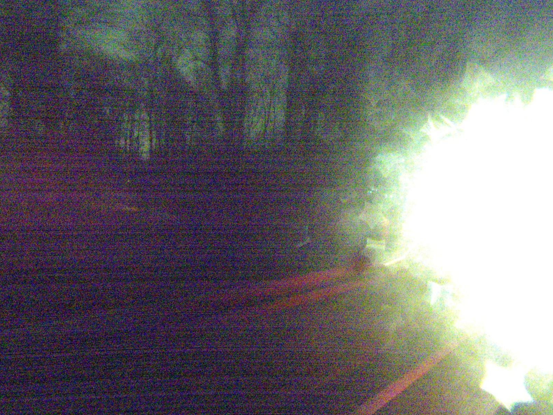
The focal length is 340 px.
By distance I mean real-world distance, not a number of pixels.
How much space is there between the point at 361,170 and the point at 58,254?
9.97 meters

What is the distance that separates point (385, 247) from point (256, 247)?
5.17 meters

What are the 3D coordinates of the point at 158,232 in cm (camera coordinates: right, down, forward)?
(-1000, 203, 2862)

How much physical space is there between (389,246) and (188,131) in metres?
20.5

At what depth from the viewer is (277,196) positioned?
27.4 feet

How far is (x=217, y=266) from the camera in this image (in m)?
16.8

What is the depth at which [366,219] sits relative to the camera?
38.1 ft

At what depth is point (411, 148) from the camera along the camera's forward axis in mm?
29300

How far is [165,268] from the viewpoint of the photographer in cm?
1595

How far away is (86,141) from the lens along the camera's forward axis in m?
11.0

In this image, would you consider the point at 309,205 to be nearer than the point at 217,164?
Yes

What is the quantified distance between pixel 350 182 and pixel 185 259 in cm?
1008

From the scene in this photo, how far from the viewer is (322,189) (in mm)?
10355

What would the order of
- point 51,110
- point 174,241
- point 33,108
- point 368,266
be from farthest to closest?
point 174,241 → point 368,266 → point 51,110 → point 33,108

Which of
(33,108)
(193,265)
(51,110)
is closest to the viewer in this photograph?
(33,108)

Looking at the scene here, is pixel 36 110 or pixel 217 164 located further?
pixel 217 164

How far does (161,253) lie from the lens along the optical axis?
18233mm

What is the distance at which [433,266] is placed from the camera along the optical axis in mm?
8591

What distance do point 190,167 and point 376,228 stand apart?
55.4 ft

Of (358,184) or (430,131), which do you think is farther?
(430,131)

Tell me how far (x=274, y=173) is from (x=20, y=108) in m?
5.86

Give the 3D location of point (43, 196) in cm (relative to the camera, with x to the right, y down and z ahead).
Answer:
(-537, -23, 767)

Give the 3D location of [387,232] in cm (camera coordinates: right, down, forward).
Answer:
(383, 84, 1202)
